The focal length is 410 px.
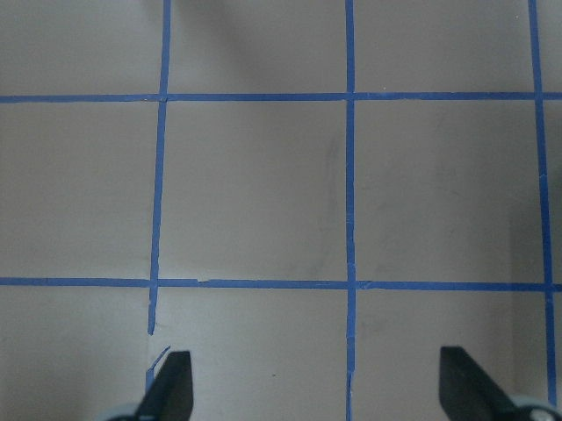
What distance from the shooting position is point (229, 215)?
1.693 ft

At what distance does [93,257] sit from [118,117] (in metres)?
0.184

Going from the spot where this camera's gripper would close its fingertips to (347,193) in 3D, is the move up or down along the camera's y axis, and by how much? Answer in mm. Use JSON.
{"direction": "up", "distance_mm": 78}

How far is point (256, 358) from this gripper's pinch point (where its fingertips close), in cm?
36.4

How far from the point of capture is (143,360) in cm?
50.4

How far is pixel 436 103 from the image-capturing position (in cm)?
51.8

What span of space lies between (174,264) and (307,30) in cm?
35.0

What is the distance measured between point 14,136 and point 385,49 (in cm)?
50.2

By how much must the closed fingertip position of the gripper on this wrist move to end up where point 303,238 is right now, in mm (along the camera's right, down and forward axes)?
(11, -22, 350)

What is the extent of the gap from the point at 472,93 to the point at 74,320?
1.911ft

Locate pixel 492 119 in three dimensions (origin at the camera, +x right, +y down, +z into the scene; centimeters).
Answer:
(26.1, -11.2, 51.3)

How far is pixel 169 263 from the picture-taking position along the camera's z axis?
0.513 meters

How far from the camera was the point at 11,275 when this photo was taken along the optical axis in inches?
20.45

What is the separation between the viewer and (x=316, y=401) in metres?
0.491

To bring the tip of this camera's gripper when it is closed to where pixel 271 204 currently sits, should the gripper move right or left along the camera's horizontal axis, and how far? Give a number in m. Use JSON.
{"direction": "left", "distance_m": 0.029}

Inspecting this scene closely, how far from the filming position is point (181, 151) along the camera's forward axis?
0.526 meters

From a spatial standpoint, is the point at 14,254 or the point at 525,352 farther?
the point at 14,254

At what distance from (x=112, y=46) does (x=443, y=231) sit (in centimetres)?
49.5

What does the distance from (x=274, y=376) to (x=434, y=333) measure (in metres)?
0.202

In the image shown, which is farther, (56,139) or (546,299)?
(56,139)

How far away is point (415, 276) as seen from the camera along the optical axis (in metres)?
0.500

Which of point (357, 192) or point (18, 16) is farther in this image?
point (18, 16)

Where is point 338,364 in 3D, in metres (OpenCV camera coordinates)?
(0.064, 0.191, 0.494)

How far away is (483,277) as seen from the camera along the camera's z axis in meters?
0.497

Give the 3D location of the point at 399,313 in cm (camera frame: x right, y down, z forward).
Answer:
(13.8, 13.0, 49.7)
